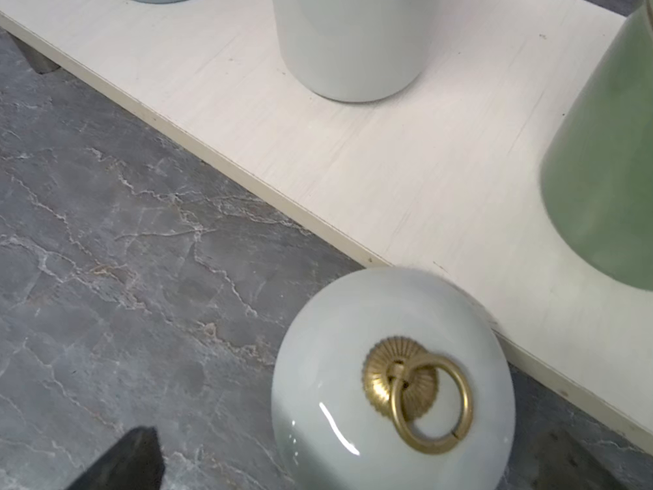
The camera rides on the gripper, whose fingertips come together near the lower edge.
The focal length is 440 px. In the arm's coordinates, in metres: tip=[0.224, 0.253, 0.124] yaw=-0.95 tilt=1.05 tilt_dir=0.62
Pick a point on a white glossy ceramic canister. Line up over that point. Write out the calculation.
White glossy ceramic canister: pixel (324, 477)
Going straight down, the gripper lands at: (342, 470)
Gap right in the image ≈ -0.005 m
Gap up in the image ≈ -0.002 m
Image right, in the arm's axes = (cos(yaw), sin(yaw)) = (cos(-0.95), sin(-0.95)) = (0.582, -0.813)
Image up, in the arm's axes = (-sin(yaw), cos(yaw)) = (0.813, 0.582)
Move = gap right * image right + gap up * image up = -0.005 * (0.582, -0.813) + (-0.002) * (0.813, 0.582) = (-0.005, 0.003) m
Target = tip + move = (0.224, 0.253) + (-0.005, 0.003) = (0.219, 0.256) m
Distance to move = sqrt((-0.005)^2 + 0.003^2) = 0.006 m
Already lined up (within 0.02 m)? 0.006 < 0.02, so yes
